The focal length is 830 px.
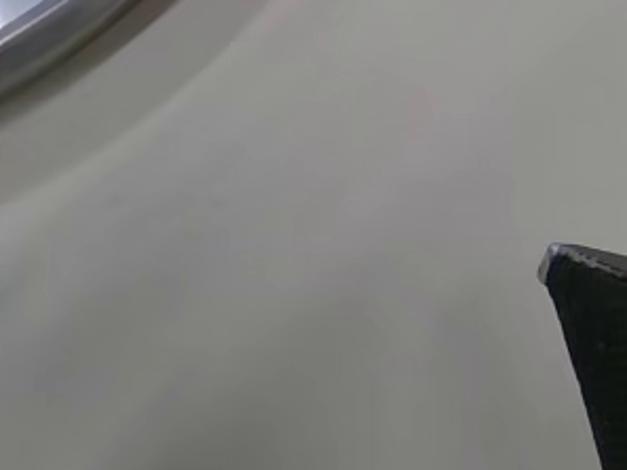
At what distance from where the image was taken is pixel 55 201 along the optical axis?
0.454 ft

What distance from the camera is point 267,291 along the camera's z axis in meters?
0.136

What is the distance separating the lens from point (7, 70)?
0.135 meters

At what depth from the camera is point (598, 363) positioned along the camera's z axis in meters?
0.096

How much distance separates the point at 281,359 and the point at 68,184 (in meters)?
0.048

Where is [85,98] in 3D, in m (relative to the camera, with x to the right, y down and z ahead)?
(-0.041, -0.025, 0.145)

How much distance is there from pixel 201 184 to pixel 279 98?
0.072 ft

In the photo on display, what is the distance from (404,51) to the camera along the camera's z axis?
15.4 centimetres

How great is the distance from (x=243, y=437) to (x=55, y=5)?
78mm

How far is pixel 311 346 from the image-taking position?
13.2cm

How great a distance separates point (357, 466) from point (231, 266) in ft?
0.124

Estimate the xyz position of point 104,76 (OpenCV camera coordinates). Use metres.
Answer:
(-0.038, -0.029, 0.147)

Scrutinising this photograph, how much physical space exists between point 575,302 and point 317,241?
49 mm

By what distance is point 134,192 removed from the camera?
14.0cm

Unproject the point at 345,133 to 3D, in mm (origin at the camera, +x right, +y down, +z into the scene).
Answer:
(5, -18, 148)

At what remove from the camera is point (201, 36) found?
151 millimetres

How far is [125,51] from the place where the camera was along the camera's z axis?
14.9 centimetres
